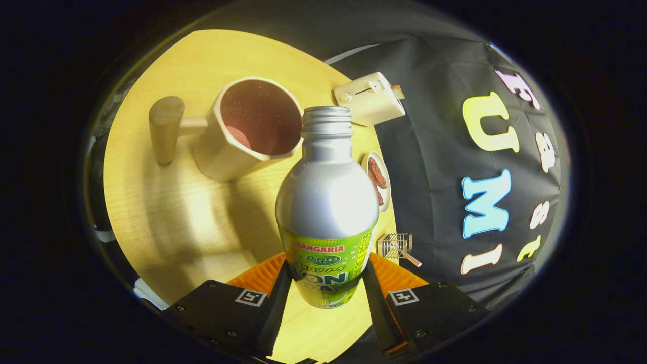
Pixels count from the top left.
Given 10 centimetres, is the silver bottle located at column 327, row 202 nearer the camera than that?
Yes
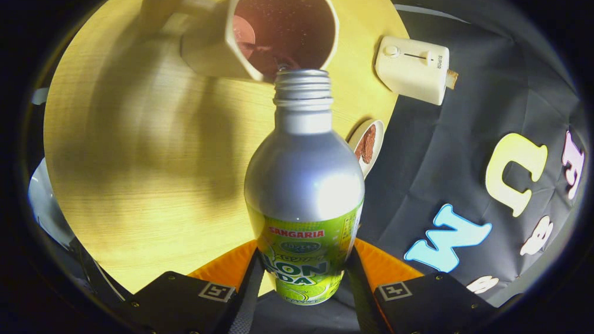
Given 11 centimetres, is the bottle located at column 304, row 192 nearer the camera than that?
Yes
